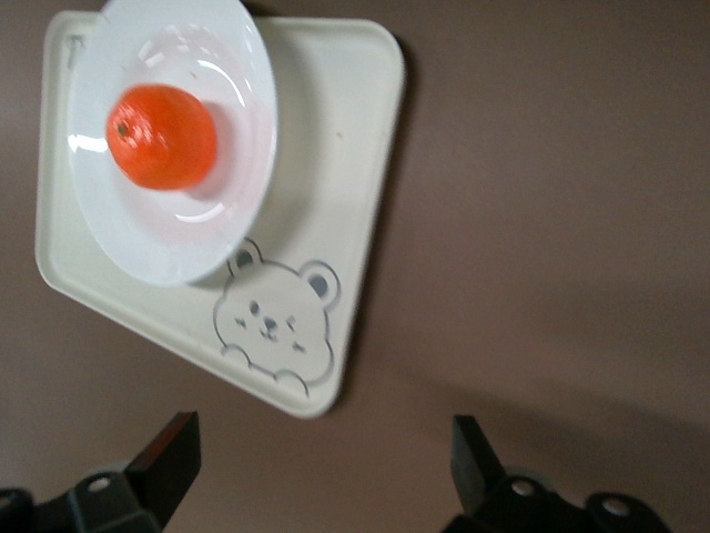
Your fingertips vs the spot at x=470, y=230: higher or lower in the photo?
Lower
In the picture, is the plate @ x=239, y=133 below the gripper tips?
No
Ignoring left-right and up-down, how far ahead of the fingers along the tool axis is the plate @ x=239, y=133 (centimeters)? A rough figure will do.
18 cm
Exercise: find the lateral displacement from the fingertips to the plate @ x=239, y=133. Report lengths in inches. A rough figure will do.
Left 3 in
